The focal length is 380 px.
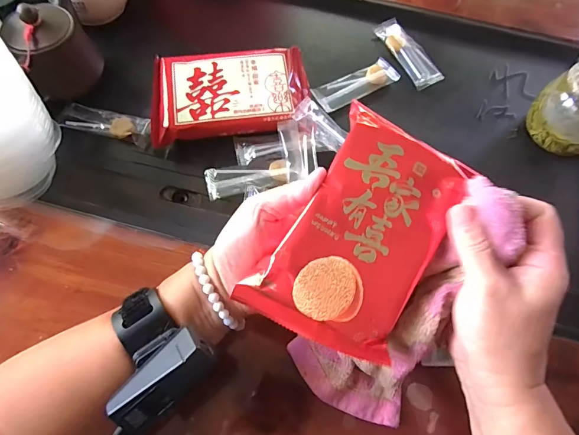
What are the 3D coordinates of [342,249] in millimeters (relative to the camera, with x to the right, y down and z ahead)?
(36, 22, 256)

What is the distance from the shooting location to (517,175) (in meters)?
0.436

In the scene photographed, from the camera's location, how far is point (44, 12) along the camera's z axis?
382 mm

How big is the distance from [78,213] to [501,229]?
375 millimetres

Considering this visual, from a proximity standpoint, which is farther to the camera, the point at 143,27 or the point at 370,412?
the point at 143,27

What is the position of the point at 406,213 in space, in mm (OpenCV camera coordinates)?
(80, -3, 258)

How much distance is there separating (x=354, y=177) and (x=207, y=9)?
41.3cm

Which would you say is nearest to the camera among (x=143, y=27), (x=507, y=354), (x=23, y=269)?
(x=507, y=354)

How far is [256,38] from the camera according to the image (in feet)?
1.745

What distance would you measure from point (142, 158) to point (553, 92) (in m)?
0.455

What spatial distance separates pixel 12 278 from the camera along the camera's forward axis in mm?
336

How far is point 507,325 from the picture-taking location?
0.226 meters

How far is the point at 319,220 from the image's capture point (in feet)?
0.840

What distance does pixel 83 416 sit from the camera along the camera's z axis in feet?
0.791

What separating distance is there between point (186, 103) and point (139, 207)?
12.3 centimetres

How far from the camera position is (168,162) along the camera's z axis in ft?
1.368

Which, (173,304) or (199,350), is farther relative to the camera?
(173,304)

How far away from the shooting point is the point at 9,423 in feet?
0.740

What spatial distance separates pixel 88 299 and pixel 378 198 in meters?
0.271

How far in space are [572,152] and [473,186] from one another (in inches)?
10.22

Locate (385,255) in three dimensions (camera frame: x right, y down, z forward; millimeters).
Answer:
(66, 26, 256)

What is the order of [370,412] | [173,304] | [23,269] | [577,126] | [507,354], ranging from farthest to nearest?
[577,126], [23,269], [370,412], [173,304], [507,354]

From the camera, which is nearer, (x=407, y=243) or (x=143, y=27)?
(x=407, y=243)
